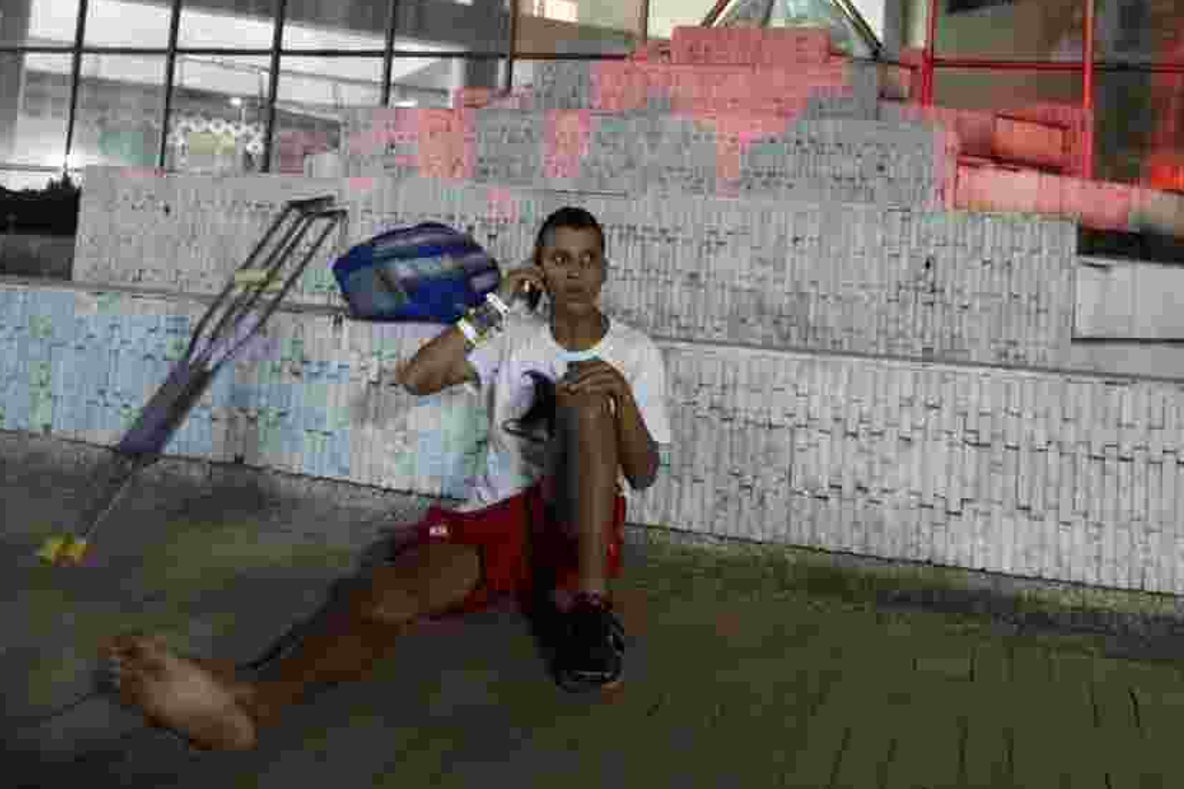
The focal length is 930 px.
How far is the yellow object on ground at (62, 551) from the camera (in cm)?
306.8
